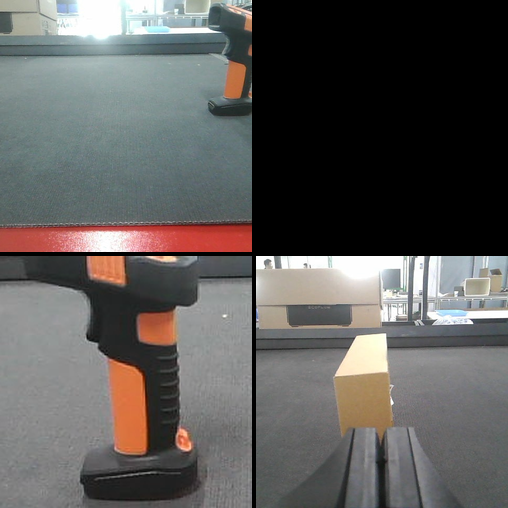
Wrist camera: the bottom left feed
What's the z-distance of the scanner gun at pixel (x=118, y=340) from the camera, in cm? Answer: Measured from the camera, the scanner gun at pixel (x=118, y=340) is 38.3 cm away.
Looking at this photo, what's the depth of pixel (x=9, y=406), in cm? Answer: The distance between the lens and pixel (x=9, y=406) is 57.4 cm.
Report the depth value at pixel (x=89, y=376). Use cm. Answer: In this image, the depth of pixel (x=89, y=376) is roughly 62.8 cm.
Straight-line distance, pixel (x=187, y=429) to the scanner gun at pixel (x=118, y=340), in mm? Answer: As the crow flies, pixel (x=187, y=429) to the scanner gun at pixel (x=118, y=340) is 146 mm.
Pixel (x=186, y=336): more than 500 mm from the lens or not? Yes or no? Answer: Yes.
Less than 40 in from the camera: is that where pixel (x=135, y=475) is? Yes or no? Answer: Yes.
